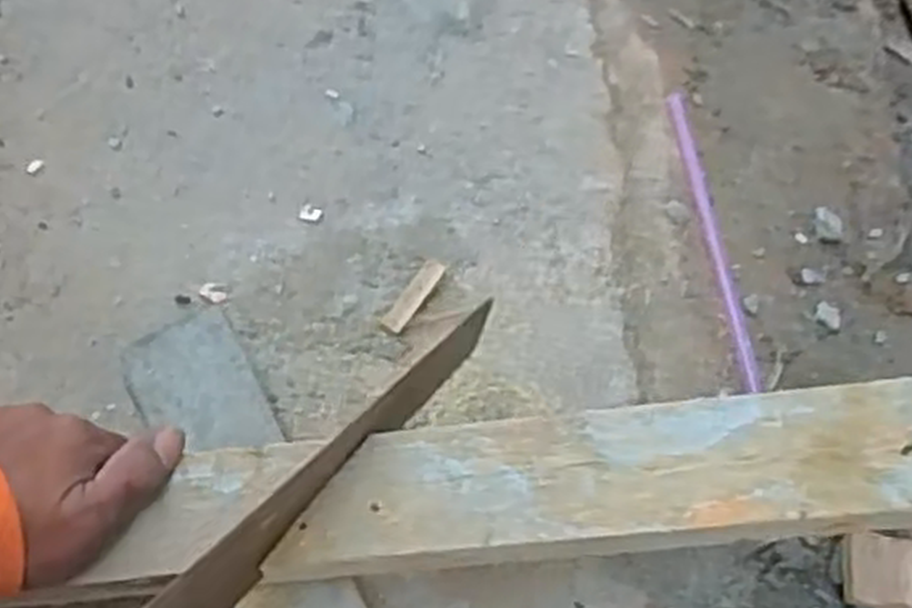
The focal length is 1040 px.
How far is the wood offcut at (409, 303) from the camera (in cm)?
57.3
